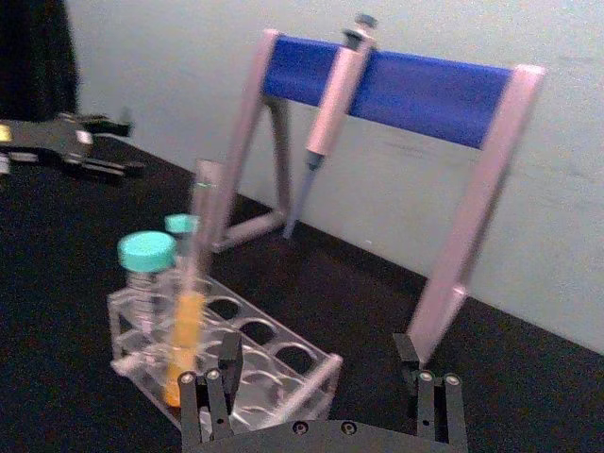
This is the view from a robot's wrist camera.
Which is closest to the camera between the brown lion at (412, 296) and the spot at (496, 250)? This photo doesn't show any brown lion.
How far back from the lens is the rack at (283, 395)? 22.5 cm
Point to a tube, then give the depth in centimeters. (192, 284), 25.6 cm
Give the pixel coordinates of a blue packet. I can't find the blue packet in this picture.
